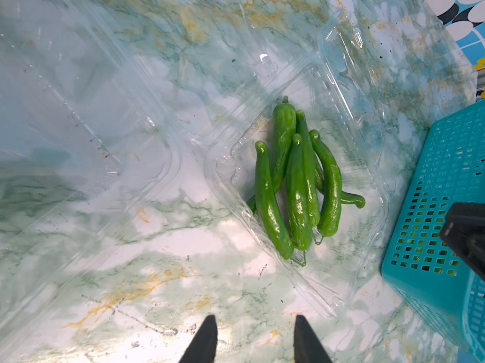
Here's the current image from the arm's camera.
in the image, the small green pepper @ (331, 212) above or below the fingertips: above
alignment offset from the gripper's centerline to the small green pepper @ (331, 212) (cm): right 7.8 / down 2.7
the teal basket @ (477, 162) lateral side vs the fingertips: right
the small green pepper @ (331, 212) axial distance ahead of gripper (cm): 13.3
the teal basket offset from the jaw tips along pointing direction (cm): 21.5
